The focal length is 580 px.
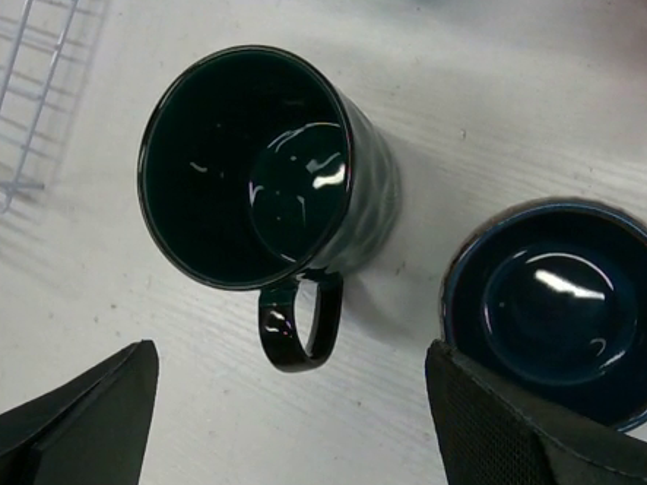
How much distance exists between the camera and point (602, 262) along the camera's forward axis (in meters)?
0.228

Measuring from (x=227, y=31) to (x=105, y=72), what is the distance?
83mm

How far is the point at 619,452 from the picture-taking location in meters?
0.075

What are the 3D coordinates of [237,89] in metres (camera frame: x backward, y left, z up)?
(-0.232, 0.035, 0.061)

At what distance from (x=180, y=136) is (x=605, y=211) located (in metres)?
0.158

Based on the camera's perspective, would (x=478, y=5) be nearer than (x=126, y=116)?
Yes

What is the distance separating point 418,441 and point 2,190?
29.9 centimetres

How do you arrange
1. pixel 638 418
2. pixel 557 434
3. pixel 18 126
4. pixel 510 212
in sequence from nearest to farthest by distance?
pixel 557 434, pixel 638 418, pixel 510 212, pixel 18 126

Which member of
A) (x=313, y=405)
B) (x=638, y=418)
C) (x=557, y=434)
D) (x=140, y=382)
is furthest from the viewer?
(x=313, y=405)

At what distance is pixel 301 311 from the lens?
0.285 m

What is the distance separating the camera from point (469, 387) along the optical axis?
0.110 m

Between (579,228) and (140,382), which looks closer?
(140,382)

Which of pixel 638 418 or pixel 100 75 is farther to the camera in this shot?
pixel 100 75

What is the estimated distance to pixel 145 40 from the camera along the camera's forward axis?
0.329 metres

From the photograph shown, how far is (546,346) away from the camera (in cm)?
24.1

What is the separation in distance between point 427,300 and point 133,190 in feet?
0.582

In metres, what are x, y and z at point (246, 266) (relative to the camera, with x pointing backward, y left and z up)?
(-0.240, 0.033, -0.010)

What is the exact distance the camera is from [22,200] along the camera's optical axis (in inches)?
14.09

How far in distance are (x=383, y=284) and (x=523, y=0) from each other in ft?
0.454

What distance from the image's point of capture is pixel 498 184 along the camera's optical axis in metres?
0.257

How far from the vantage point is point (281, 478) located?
0.934ft

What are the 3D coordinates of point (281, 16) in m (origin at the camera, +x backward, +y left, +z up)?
(-0.299, 0.022, 0.115)

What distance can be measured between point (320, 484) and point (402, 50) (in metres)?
0.212
